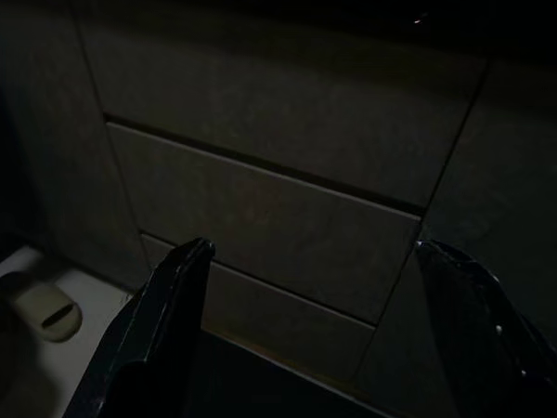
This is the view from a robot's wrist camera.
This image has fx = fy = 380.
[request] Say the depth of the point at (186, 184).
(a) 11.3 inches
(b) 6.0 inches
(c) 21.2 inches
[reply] (c) 21.2 inches
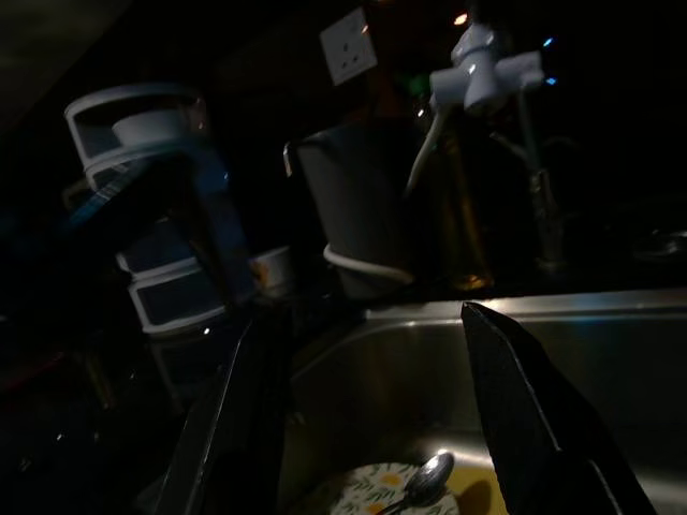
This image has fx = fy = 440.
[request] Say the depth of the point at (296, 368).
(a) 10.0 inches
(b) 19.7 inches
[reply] (b) 19.7 inches
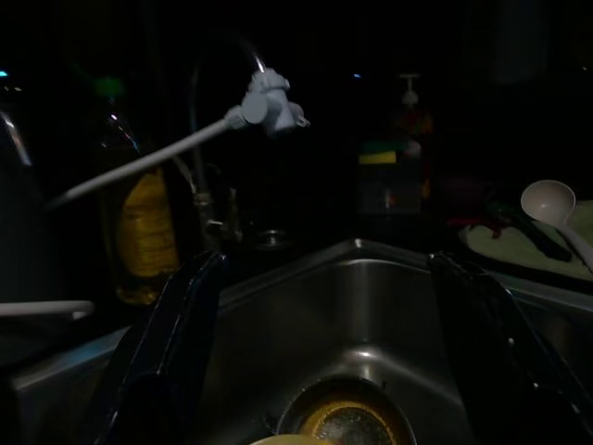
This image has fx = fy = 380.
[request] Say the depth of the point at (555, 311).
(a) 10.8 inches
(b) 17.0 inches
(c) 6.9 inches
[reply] (b) 17.0 inches
